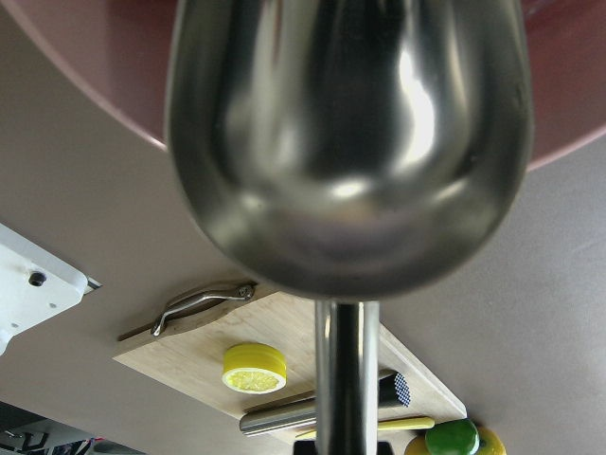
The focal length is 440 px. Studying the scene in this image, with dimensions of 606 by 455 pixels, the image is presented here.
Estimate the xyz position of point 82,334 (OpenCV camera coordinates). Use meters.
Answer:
(-0.214, 0.104, 0.422)

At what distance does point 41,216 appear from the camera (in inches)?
12.02

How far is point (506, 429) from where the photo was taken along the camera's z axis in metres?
0.586

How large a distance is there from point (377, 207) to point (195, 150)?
0.159 ft

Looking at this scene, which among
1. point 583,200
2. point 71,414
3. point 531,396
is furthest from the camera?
point 71,414

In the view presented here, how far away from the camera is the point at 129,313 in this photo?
1.292 feet

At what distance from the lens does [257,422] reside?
491mm

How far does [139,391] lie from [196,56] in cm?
50.2

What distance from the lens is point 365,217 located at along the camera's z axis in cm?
10.6

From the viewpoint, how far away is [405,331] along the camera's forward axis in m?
0.407

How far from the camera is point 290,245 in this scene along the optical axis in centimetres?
10.9

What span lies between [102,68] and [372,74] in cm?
8.2

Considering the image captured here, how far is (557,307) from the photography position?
0.374 meters

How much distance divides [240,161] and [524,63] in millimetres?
80

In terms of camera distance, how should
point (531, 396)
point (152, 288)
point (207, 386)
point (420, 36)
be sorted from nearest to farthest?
point (420, 36), point (152, 288), point (207, 386), point (531, 396)

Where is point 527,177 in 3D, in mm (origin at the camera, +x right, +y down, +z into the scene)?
(139, -30, 272)

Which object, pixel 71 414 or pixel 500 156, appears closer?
pixel 500 156

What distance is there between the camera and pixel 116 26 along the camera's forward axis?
14.0 cm

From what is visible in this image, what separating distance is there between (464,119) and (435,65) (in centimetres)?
1.5

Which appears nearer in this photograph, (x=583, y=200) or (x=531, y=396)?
(x=583, y=200)

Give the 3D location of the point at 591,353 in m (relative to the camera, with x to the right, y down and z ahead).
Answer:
(0.284, 0.126, 0.432)

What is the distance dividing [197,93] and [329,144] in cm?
3.5

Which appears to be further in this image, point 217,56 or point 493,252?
point 493,252
